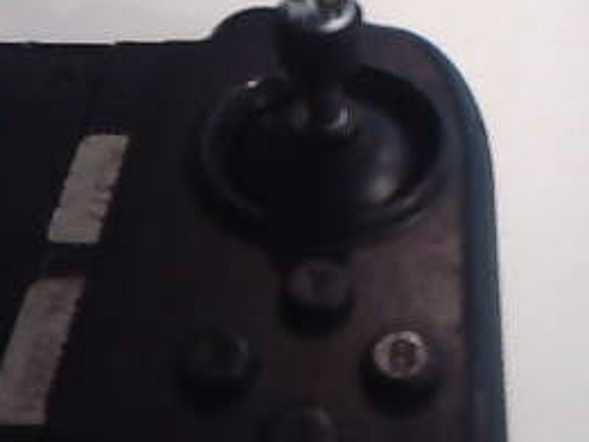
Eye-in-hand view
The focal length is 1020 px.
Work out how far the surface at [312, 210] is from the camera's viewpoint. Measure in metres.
0.102 metres
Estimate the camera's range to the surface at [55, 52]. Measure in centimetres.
14.5 centimetres
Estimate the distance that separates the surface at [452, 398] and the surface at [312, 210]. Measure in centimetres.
2.4 centimetres
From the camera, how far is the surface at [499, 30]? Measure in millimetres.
179 millimetres
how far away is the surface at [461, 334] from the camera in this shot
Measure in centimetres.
9.3 centimetres
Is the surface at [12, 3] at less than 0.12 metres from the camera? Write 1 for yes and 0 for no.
0
